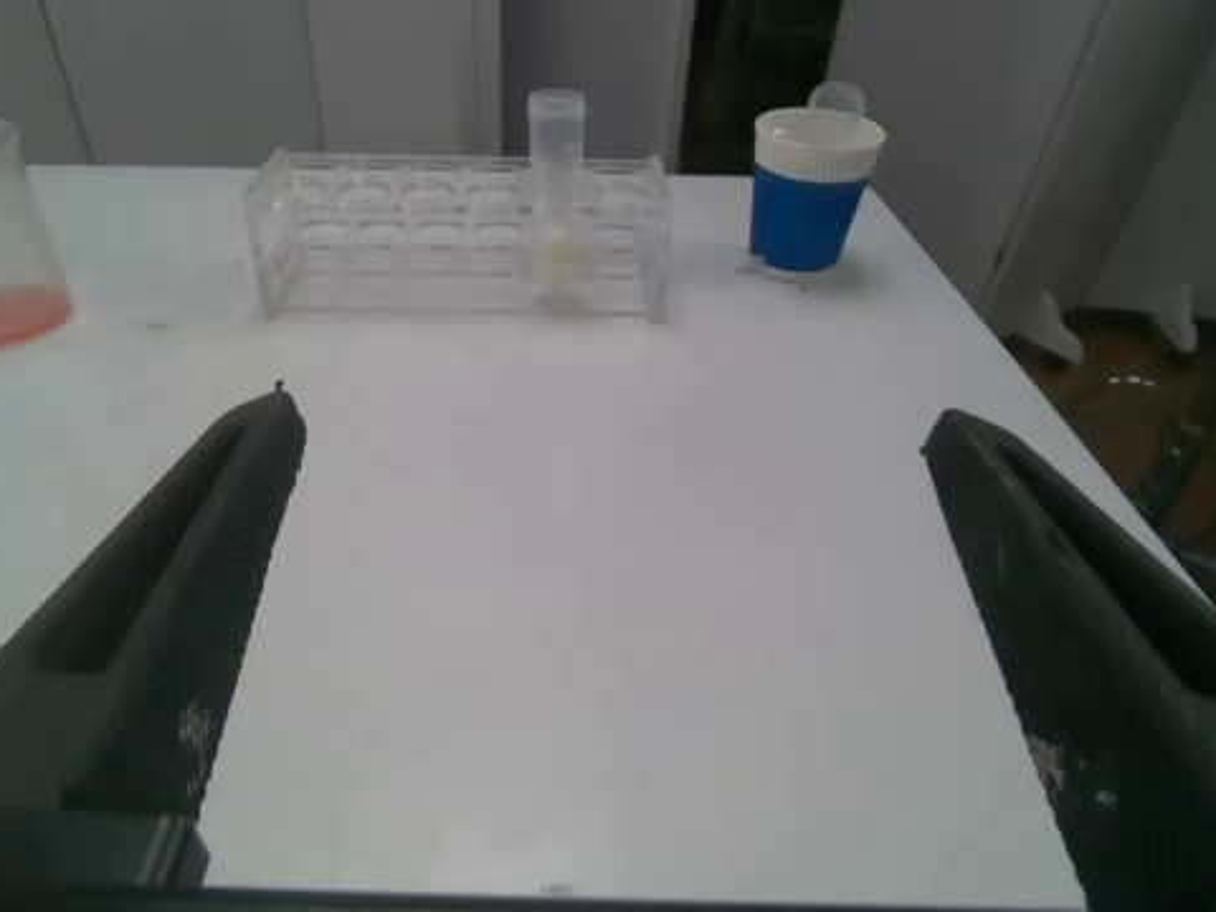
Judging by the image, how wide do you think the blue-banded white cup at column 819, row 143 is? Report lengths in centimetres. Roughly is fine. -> 6 cm
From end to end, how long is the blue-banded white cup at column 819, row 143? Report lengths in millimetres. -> 96 mm
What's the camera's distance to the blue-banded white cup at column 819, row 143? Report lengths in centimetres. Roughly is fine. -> 50 cm
